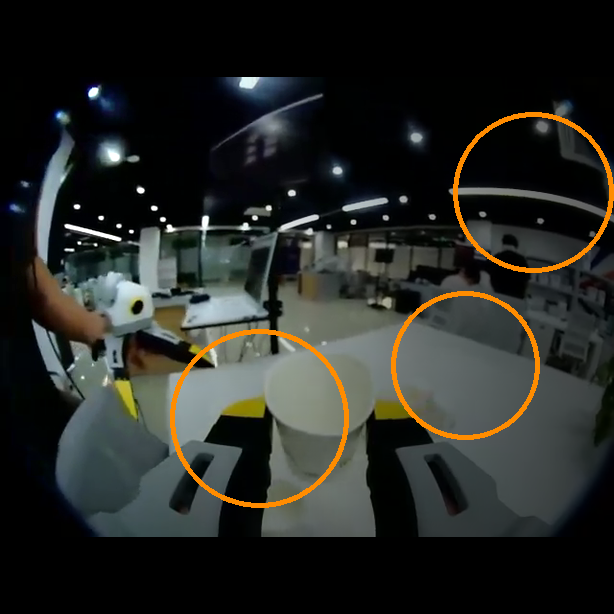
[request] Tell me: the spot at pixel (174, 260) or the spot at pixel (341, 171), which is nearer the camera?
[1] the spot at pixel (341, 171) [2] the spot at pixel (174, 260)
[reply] 1
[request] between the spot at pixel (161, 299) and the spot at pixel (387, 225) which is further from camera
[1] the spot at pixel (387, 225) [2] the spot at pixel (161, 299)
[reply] 1
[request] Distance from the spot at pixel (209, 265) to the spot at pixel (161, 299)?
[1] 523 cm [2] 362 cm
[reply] 1
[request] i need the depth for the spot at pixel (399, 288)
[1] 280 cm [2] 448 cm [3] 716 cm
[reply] 2
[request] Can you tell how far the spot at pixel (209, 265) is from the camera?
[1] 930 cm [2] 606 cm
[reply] 2
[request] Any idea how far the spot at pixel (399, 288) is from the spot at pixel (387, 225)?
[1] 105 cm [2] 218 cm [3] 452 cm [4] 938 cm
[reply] 2
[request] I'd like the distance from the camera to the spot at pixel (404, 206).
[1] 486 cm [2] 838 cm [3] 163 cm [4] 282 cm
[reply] 1
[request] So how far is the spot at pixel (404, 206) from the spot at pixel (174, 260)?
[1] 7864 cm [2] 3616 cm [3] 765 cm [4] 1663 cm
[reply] 3
